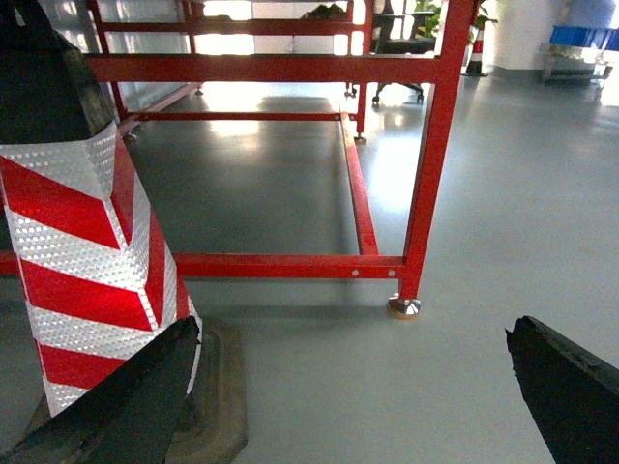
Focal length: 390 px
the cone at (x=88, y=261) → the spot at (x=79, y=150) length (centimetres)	13.9
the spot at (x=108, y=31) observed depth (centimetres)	183.8
